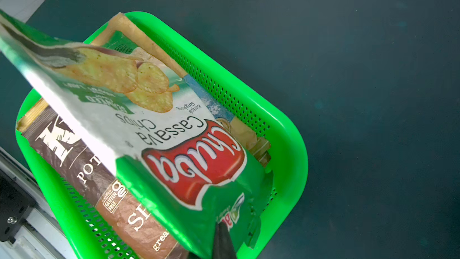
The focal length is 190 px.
What distance lies between the green-white seaweed Cassava Chips bag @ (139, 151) and the tips of the gripper?
52 millimeters.
